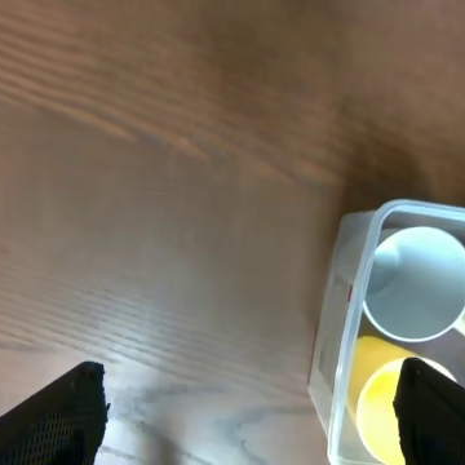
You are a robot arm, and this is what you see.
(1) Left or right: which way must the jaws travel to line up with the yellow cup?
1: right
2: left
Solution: 1
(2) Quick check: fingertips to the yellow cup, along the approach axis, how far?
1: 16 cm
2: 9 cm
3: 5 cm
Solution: 1
